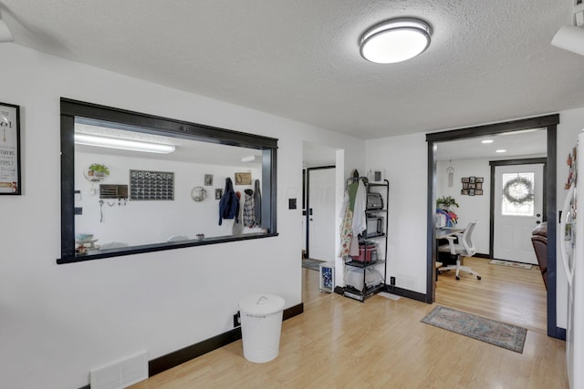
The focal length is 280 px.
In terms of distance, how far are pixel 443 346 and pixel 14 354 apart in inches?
123

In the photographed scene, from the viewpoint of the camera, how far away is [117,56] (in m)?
1.68

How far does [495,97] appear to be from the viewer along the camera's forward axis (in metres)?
2.28

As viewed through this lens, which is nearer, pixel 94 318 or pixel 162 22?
pixel 162 22

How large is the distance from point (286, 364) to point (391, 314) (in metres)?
1.51

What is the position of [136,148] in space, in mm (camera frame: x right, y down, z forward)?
(-2026, -606, 3609)

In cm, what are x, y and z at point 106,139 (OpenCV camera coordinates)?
(-216, -64, 323)

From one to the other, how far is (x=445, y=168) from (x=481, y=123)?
365 cm

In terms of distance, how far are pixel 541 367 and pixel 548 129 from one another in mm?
2130

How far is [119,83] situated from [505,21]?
2302 mm

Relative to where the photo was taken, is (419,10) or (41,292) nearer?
(419,10)

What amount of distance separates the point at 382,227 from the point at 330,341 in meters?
1.85

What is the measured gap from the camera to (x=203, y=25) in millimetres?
1377

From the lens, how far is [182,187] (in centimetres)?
521

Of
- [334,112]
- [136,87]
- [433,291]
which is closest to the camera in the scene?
[136,87]

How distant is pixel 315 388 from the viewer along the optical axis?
196 cm

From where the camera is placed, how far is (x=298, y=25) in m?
1.37

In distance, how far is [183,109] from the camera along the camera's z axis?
2.26m

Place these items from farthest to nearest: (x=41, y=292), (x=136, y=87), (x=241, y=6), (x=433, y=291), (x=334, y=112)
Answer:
(x=433, y=291), (x=334, y=112), (x=136, y=87), (x=41, y=292), (x=241, y=6)

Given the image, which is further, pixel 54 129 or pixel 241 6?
pixel 54 129

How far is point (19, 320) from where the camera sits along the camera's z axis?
160 centimetres

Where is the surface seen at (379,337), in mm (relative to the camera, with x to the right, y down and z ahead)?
(839, 1380, 2670)

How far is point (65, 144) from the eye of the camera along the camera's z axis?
173cm
